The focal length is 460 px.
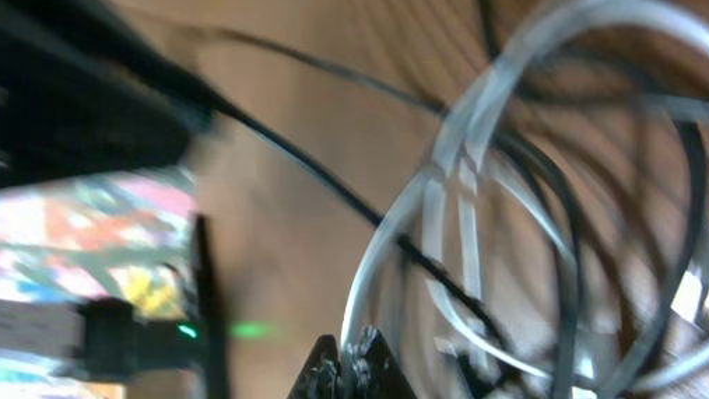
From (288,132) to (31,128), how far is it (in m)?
0.277

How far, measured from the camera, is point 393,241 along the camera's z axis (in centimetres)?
24.9

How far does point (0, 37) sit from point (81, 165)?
1.70 inches

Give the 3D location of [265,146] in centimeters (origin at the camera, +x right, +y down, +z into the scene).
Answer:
(-9.2, -5.4, 46.4)

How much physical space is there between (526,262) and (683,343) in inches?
2.20

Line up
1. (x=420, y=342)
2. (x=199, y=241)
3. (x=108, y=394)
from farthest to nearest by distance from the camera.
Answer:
(x=108, y=394)
(x=199, y=241)
(x=420, y=342)

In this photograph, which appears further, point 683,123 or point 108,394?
point 108,394

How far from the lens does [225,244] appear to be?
56.6 centimetres

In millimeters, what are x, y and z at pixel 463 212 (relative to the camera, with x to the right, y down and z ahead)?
(49, 6, 204)

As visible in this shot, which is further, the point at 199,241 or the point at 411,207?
the point at 199,241

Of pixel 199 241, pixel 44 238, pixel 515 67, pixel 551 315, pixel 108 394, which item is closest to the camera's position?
pixel 551 315

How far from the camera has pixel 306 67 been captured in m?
0.388

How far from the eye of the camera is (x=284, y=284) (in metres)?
0.381

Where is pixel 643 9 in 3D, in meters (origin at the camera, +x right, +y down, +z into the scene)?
(0.091, -0.060, 0.146)

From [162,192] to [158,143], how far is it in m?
1.029

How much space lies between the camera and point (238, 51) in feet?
1.986

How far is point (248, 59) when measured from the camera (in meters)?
0.557

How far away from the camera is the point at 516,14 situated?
0.192m

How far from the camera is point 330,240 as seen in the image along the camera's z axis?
317 millimetres

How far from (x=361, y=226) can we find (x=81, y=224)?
1054 mm

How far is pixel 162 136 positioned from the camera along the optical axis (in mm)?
149

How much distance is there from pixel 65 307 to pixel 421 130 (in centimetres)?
42.8

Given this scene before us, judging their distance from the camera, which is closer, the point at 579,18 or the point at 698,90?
the point at 698,90
